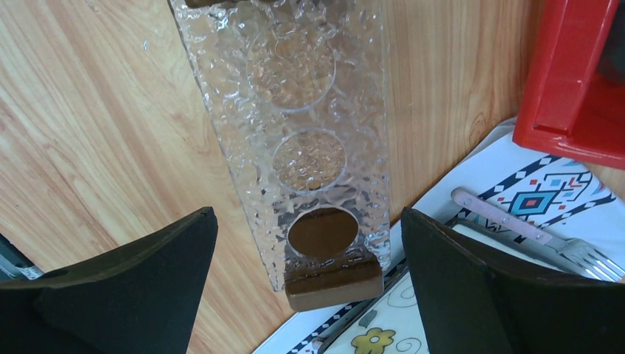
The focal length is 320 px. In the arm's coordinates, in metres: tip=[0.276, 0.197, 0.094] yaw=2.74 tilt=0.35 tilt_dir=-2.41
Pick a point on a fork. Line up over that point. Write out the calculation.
Fork: pixel (515, 221)
Where the gripper would land: (283, 140)
Offset right in the image: about 0.193 m
Offset up in the image: about -0.085 m
Image right, in the arm's axes = (cos(yaw), sin(yaw)) = (cos(2.74), sin(2.74)) = (-0.920, 0.391)
Image up, in the arm's axes = (-sin(yaw), cos(yaw)) = (-0.391, -0.920)
Move = offset right * image right + offset up * image up = 0.193 * (-0.920, 0.391) + (-0.085) * (-0.391, -0.920) = (-0.144, 0.154) m
Goal = tip + move = (0.276, 0.197) + (-0.144, 0.154) = (0.132, 0.351) m
Length of the move = sqrt((-0.144)^2 + 0.154^2) = 0.211 m
Lined up before moving (within 0.02 m)? 0.211 >= 0.02, so no
